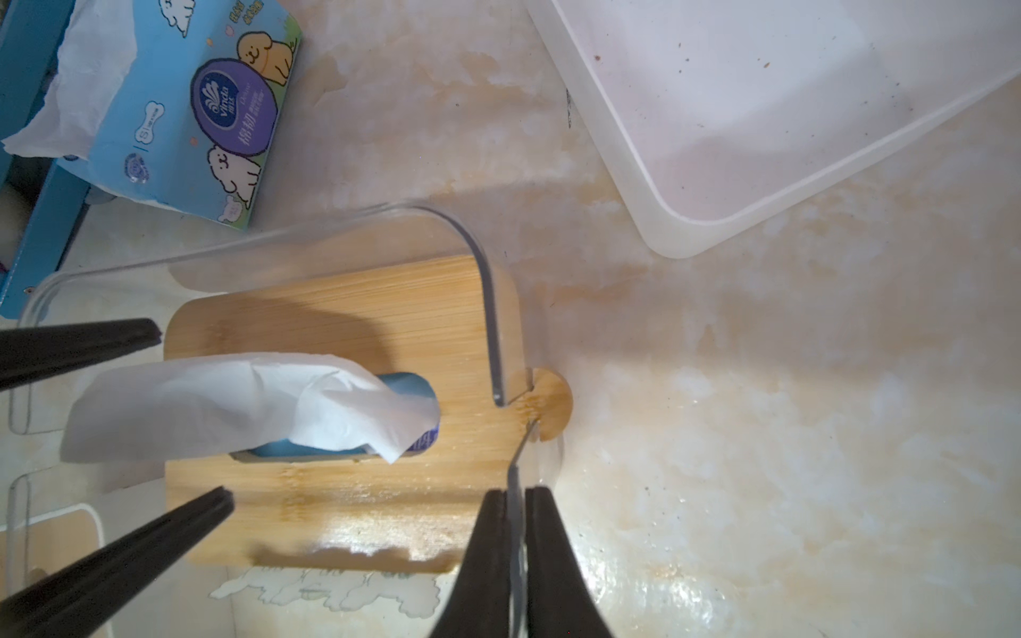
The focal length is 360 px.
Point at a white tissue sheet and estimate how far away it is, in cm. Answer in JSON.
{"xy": [203, 406], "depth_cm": 12.4}
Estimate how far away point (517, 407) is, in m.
0.128
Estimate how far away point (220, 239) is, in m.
0.259
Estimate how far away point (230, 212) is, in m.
0.230
